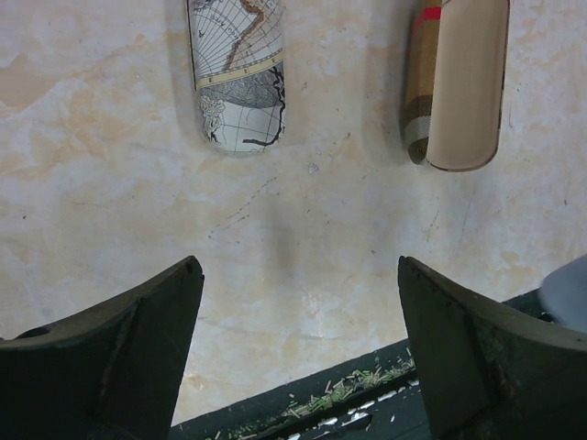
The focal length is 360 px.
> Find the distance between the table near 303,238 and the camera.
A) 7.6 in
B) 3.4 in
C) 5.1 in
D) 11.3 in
D) 11.3 in
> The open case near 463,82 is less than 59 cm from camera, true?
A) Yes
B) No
A) Yes
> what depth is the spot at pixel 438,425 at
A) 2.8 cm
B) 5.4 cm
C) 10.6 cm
C) 10.6 cm
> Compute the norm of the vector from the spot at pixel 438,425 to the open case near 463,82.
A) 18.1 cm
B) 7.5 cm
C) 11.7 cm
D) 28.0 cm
D) 28.0 cm
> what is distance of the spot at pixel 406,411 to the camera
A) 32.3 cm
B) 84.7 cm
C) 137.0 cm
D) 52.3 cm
A) 32.3 cm
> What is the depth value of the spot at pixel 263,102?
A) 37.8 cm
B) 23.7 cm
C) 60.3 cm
B) 23.7 cm
